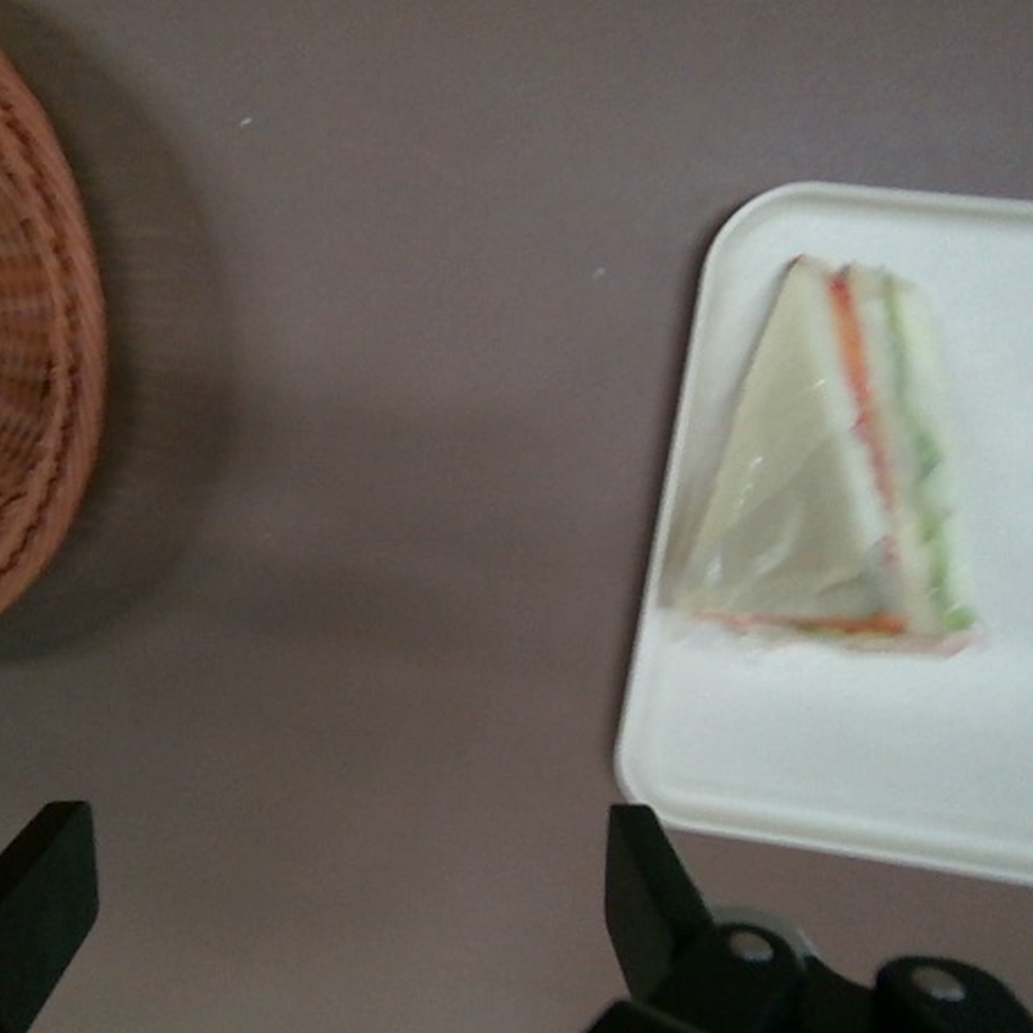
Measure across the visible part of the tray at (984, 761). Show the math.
True size ≈ 27.1 cm
Edge pixels: (873, 856), (931, 195)
Size in the image = √((931 − 873)² + (856 − 195)²) = 664 px
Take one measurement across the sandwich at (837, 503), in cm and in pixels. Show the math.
True size ≈ 13.9 cm
Edge pixels: (822, 634), (865, 267)
Size in the image = √((865 − 822)² + (634 − 267)²) = 370 px
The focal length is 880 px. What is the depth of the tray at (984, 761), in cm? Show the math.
Depth = focal length × true size / size in the image = 880 × 27.1 / 664 = 35.9 cm
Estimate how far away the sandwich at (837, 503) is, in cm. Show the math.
Depth = focal length × true size / size in the image = 880 × 13.9 / 370 = 33.1 cm
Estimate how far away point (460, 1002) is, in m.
0.431
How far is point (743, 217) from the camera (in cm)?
32.0
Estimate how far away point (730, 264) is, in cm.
32.8
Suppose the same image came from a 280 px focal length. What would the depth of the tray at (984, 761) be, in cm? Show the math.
Depth = focal length × true size / size in the image = 280 × 27.1 / 664 = 11.4 cm
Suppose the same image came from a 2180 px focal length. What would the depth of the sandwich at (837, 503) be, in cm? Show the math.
Depth = focal length × true size / size in the image = 2180 × 13.9 / 370 = 81.9 cm
